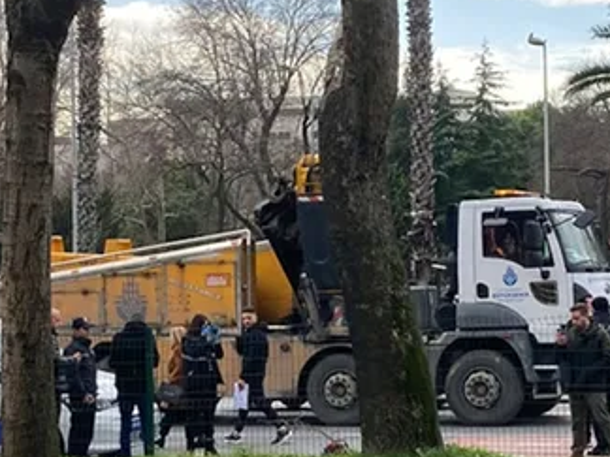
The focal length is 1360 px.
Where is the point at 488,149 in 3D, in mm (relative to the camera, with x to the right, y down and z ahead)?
(7583, -3266, 56084)

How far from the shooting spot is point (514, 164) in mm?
56895

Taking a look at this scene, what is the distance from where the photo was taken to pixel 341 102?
1164cm

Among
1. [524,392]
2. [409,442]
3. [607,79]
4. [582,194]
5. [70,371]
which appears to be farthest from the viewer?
[582,194]

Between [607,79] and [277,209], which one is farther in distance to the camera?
[607,79]

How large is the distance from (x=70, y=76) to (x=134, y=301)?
2549 cm

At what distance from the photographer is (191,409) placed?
1499cm

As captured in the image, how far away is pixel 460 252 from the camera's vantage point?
18.2m

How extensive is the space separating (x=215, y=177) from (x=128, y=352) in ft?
103

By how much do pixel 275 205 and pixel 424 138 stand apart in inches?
340

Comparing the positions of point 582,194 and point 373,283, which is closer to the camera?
point 373,283

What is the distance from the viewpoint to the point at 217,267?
63.0 feet

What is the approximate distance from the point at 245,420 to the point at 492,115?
41420mm

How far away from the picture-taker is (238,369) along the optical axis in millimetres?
18465

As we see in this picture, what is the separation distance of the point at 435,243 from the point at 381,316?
9.62 meters

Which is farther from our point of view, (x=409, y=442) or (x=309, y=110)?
(x=309, y=110)

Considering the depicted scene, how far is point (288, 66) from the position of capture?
4129 cm

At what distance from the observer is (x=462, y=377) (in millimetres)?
17879

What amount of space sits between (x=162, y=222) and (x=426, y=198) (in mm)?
28836

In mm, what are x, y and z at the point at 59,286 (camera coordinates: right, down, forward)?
(-3612, 858, 19921)

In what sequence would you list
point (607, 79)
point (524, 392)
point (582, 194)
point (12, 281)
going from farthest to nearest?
point (582, 194) → point (607, 79) → point (524, 392) → point (12, 281)

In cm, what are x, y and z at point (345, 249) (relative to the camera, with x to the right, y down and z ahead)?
(35, 18, 1177)

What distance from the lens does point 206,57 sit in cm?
4151
